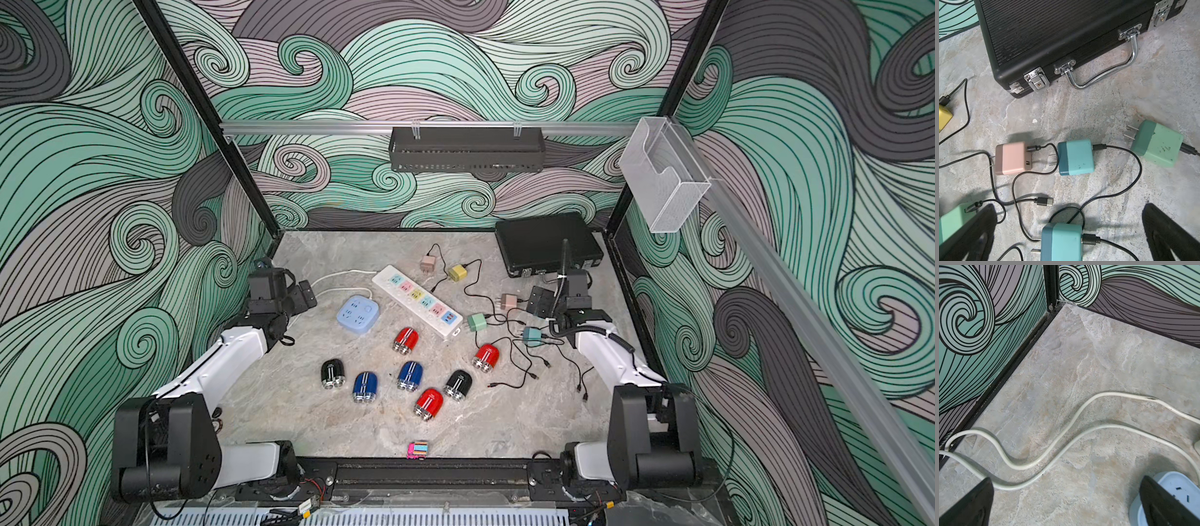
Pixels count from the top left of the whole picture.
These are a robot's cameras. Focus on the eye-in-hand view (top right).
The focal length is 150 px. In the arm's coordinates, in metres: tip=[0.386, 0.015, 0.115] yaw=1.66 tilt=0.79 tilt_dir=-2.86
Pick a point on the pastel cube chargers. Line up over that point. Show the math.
Pastel cube chargers: pixel (1076, 157)
Going straight down, the gripper lands at: (1082, 195)
Error right in the image ≈ -0.003 m
Error up in the image ≈ 0.044 m
Image right, in the arm's axes = (cos(yaw), sin(yaw)) = (cos(1.66), sin(1.66)) = (-0.089, 0.996)
Image up, in the arm's axes = (-sin(yaw), cos(yaw)) = (-0.996, -0.089)
Move = error right * image right + error up * image up = -0.003 * (-0.089, 0.996) + 0.044 * (-0.996, -0.089) = (-0.044, -0.007) m
Target = tip + move = (0.386, 0.015) + (-0.044, -0.007) = (0.342, 0.008) m
Distance to move = sqrt((-0.044)^2 + (-0.007)^2) = 0.045 m
Lined up to begin with (within 0.02 m)? 0.045 >= 0.02, so no
